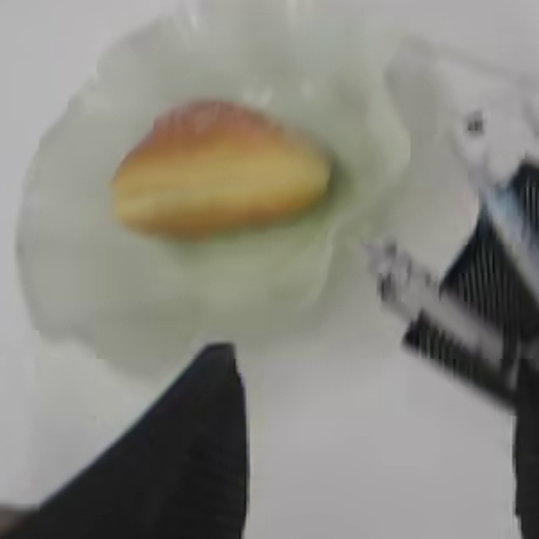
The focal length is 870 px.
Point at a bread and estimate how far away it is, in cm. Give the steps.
Location: (223, 166)
Edges: (113, 190), (311, 145)
Size in pixels = √((311 - 113)² + (190 - 145)²) = 203 px
Actual size ≈ 10.0 cm
Depth = focal length × actual size / size in pixels = 870 × 10.0 / 203 = 42.9 cm
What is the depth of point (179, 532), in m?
0.085
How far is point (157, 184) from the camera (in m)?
0.407
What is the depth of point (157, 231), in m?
0.424
